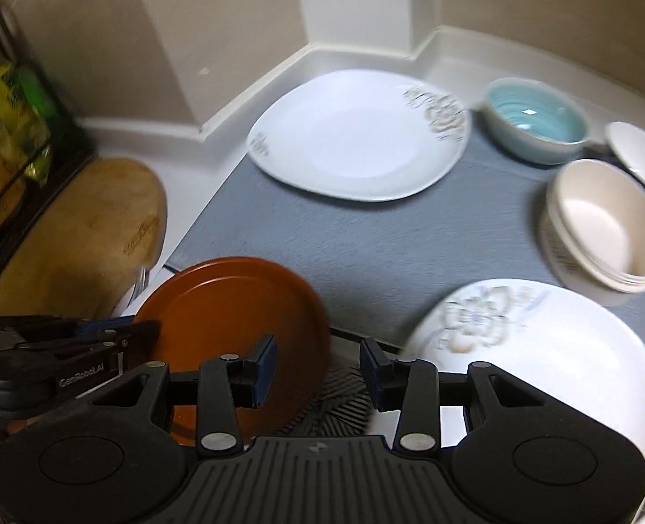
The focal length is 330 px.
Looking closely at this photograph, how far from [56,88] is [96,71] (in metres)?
0.195

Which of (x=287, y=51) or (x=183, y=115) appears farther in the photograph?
(x=287, y=51)

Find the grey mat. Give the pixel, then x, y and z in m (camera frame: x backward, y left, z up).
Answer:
(390, 242), at (-0.267, -0.055, 0.015)

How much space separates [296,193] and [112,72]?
26.9cm

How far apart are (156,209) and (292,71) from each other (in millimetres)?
243

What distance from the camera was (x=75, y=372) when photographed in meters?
0.127

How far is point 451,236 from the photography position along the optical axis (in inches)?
10.30

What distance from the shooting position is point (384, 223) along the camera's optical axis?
10.91 inches

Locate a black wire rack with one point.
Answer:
[2, 142]

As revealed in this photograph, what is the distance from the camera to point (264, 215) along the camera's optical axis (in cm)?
30.0

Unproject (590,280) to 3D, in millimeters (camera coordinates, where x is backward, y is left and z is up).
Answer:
(-189, -196, -13)

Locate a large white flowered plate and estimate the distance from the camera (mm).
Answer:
(359,134), 340 mm

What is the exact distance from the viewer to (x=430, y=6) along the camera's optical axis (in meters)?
0.364

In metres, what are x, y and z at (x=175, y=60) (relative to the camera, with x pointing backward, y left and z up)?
(-0.250, 0.135, 0.186)

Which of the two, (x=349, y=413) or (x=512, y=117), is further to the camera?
(x=512, y=117)

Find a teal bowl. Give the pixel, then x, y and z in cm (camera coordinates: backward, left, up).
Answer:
(535, 118), at (-30.4, -24.3, 16.3)

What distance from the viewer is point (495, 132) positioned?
296 mm

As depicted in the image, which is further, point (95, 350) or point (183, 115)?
point (183, 115)

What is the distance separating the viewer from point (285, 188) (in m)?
0.316

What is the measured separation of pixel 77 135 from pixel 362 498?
23.44 inches

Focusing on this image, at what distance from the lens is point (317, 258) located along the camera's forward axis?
0.879 feet
